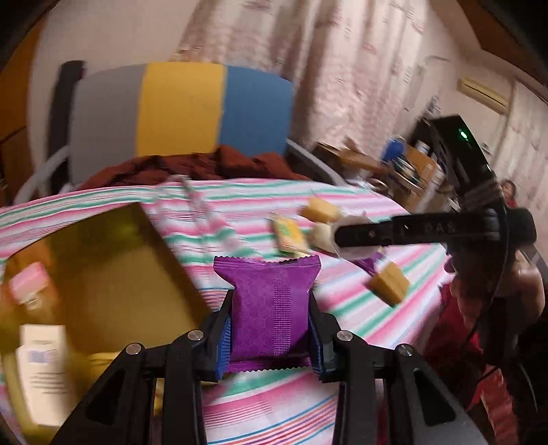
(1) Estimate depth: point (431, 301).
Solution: 13.5 inches.
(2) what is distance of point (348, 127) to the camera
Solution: 44.4 inches.
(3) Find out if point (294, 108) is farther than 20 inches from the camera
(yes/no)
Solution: Yes.
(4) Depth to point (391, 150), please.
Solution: 63.8 inches.
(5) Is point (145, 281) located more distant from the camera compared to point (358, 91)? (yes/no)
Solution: No.
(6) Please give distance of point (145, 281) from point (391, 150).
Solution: 82.8 inches.
